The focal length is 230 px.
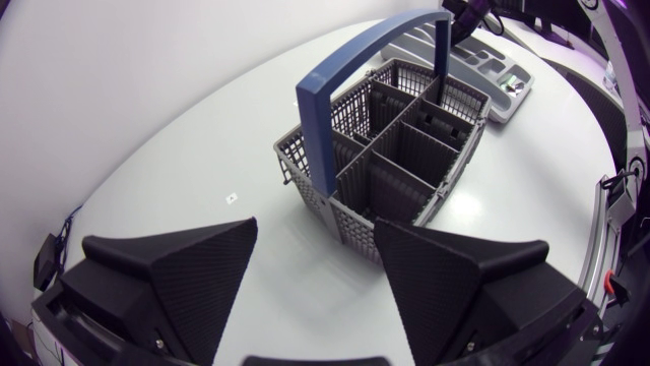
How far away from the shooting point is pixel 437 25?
19.4 centimetres

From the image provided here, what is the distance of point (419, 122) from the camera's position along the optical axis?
25.0cm

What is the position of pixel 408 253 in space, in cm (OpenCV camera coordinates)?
(3.5, 3.3, 7.8)

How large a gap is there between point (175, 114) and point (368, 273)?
61.5 cm

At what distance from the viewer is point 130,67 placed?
0.39 meters

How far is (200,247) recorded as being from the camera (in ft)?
0.21

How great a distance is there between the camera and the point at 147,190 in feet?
1.30

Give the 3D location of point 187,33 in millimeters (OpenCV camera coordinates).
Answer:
(-325, -337, 447)

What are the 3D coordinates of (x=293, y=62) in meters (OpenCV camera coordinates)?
(-0.061, -0.283, 0.585)

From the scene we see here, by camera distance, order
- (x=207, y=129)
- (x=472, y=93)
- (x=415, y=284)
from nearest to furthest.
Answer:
(x=415, y=284)
(x=472, y=93)
(x=207, y=129)

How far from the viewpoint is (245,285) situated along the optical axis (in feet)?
0.83

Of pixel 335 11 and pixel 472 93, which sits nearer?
pixel 472 93

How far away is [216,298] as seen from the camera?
7.0 centimetres

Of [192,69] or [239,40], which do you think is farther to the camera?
[239,40]

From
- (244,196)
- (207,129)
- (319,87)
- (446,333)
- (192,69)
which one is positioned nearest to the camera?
(446,333)

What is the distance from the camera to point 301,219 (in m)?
0.30

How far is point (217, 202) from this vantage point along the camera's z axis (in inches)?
13.46

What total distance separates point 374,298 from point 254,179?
0.808 feet

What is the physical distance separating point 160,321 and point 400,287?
87mm

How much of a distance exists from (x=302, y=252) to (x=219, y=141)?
0.944 feet

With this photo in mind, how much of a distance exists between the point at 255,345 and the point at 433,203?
24.5 centimetres

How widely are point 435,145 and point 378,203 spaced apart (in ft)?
0.29
